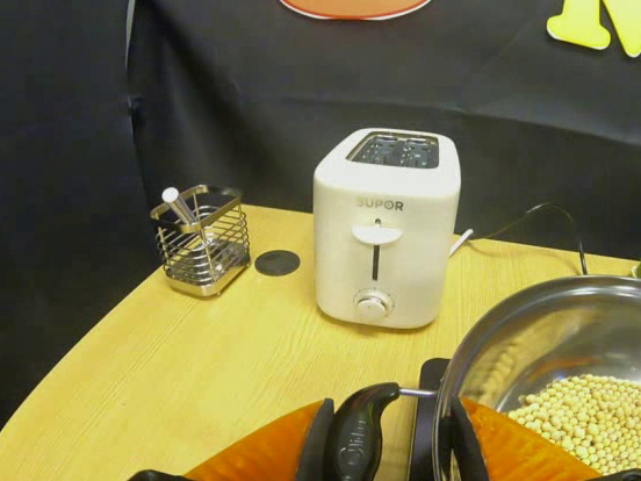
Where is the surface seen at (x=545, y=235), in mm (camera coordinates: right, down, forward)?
(358, -11, 517)

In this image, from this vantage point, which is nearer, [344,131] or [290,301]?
[290,301]

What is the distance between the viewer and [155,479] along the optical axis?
2.80 inches

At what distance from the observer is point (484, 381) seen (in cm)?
17.7

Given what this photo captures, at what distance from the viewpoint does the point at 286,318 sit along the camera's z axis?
0.325m

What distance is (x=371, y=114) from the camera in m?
0.514

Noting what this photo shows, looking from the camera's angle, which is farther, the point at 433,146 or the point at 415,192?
the point at 433,146

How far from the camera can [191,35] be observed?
1.662 ft

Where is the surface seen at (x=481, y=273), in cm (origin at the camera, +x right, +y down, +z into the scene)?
(18.2, 4.3, 39.2)

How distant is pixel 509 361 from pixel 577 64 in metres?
0.521

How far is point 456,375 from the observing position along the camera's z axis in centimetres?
14.7

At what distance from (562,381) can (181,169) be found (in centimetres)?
64.6

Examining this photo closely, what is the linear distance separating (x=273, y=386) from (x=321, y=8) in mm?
549

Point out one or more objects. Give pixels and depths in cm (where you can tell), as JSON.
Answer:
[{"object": "white toaster", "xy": [387, 224], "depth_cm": 25.4}, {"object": "wire utensil holder", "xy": [202, 237]}]

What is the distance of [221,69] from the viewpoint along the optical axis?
20.75 inches

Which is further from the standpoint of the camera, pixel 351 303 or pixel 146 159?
pixel 146 159

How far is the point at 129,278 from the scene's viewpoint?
0.632 meters

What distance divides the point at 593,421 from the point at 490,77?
506mm
